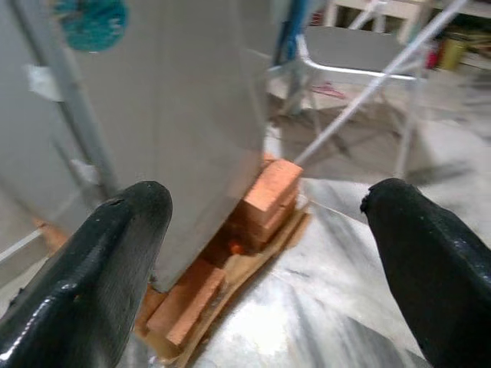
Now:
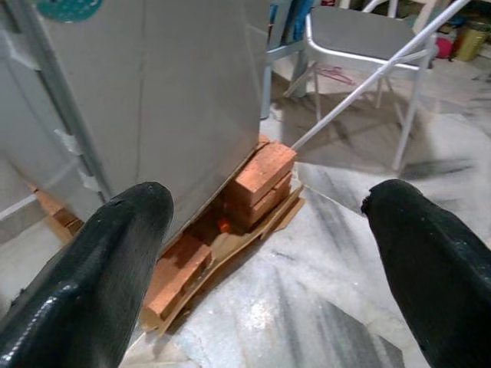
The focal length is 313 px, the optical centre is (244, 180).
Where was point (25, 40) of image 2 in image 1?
[50, 72]
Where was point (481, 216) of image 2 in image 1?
[488, 218]
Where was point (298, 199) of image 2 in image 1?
[306, 215]
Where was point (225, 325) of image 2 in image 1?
[246, 351]
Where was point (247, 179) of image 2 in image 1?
[256, 198]
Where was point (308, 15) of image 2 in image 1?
[301, 35]
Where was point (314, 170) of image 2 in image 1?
[319, 185]
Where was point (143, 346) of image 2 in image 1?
out of view
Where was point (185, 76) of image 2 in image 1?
[197, 99]
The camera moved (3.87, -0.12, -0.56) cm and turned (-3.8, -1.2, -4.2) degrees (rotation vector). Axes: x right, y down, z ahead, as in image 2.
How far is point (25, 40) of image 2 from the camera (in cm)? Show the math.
In image 1: (50, 72)
Lens distortion: small
Without the rotation = (50, 72) rotated by (3.8, 1.2, 4.2) degrees = (63, 36)
Parallax in x = 63 - 25 = 38 px
Pixels from centre = 63 - 244 = -181 px
Depth = (focal length × move right - pixels from centre × move ahead) / parallax = (313 × 3.87 - (-181) × (-0.56)) / 38 = (1211.31 - 101.36) / 38 = 1109.95 / 38 = 29.2 cm
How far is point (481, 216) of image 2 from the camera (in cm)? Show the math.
In image 1: (488, 218)
Lens distortion: small
Without the rotation = (488, 218) rotated by (3.8, 1.2, 4.2) degrees = (494, 216)
Parallax in x = 494 - 481 = 13 px
Pixels from centre = 494 - 244 = 250 px
Depth = (focal length × move right - pixels from centre × move ahead) / parallax = (313 × 3.87 - 250 × (-0.56)) / 13 = (1211.31 - (-140)) / 13 = 1351.31 / 13 = 103.9 cm
